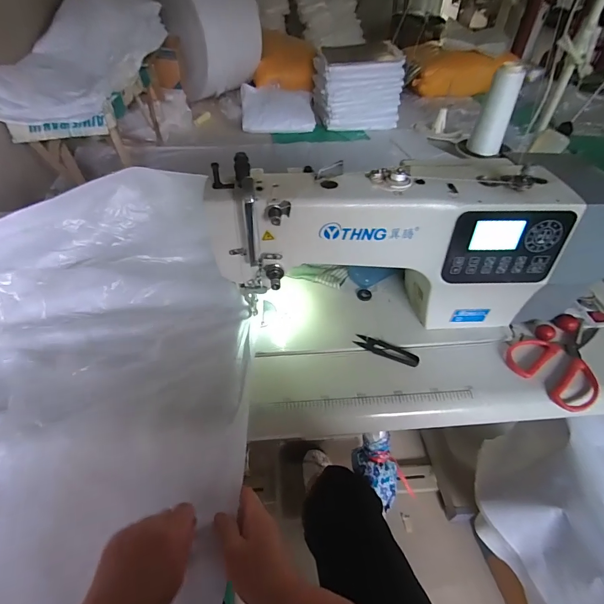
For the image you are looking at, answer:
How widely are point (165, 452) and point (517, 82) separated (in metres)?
0.900

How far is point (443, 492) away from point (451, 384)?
74.3 cm

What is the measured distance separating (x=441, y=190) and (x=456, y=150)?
512 millimetres

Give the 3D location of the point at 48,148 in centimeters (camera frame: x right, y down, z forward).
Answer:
(-140.1, -84.7, 202.0)

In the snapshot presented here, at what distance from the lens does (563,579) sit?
2.201 feet

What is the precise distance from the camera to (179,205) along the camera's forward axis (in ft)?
1.872

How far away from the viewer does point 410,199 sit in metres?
0.439

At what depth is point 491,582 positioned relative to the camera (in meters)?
0.952

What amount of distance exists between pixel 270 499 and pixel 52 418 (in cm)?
81.5

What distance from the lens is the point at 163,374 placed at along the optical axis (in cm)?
50.1

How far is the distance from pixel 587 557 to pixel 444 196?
662 mm

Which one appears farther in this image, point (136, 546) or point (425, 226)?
point (425, 226)

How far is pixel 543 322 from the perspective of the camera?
0.598 meters

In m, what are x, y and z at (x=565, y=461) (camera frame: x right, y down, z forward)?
(0.484, 0.294, 0.671)

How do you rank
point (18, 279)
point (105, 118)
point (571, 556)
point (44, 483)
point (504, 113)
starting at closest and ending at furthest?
point (44, 483) → point (18, 279) → point (571, 556) → point (504, 113) → point (105, 118)

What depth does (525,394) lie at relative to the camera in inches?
20.10

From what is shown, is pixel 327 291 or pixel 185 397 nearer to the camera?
pixel 185 397

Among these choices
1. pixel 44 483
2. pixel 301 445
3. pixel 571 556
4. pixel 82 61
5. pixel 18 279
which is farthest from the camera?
pixel 82 61

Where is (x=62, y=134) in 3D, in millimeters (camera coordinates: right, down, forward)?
(-1276, -893, 1944)

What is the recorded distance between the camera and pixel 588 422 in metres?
0.711

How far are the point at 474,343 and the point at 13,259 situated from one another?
70.5cm

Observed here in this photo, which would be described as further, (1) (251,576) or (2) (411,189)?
(2) (411,189)

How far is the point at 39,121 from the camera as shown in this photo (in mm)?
1844
